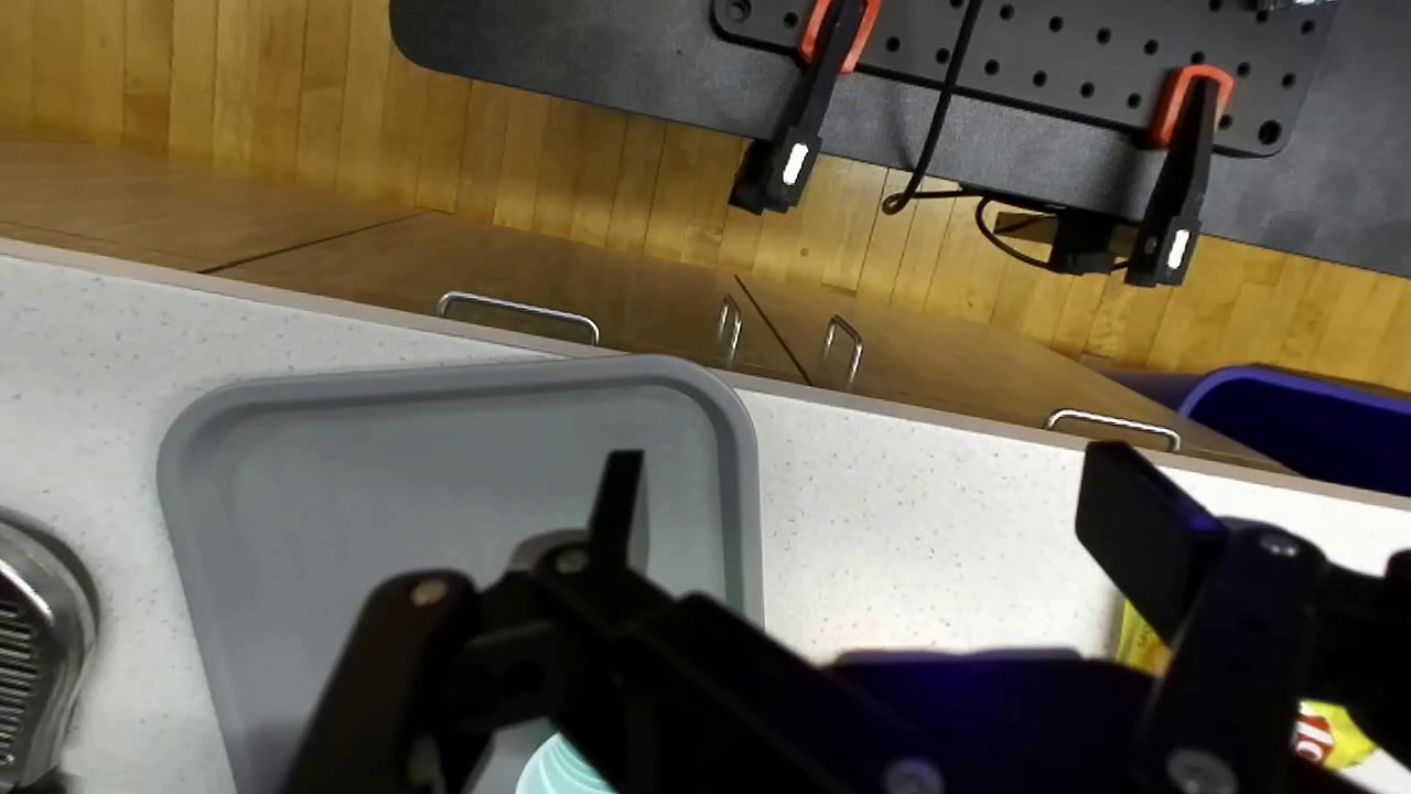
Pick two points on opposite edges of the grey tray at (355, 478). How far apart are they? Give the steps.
Real size ≈ 31.2 cm
Edges: (189, 605), (756, 453)
Apparent size = √((756 - 189)² + (605 - 453)²) = 587 px
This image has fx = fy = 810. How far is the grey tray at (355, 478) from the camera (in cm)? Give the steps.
Depth = focal length × real size / apparent size = 810 × 31.2 / 587 = 43.1 cm
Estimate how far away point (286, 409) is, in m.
0.405
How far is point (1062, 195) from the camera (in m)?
0.409
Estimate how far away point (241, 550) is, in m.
0.431
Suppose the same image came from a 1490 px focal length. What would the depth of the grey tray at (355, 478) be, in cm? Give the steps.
Depth = focal length × real size / apparent size = 1490 × 31.2 / 587 = 79.2 cm
